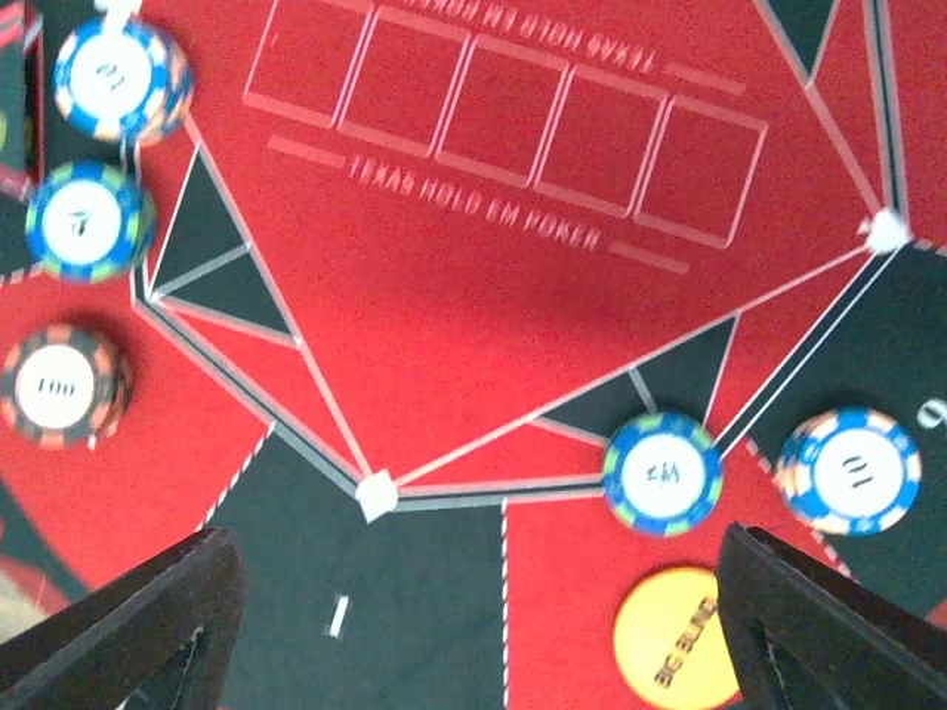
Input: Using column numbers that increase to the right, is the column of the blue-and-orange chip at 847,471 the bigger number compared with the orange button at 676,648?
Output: Yes.
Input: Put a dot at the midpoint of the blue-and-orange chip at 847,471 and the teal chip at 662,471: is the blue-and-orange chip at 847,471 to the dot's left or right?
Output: Right.
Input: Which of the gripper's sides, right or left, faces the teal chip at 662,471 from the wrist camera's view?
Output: Right.
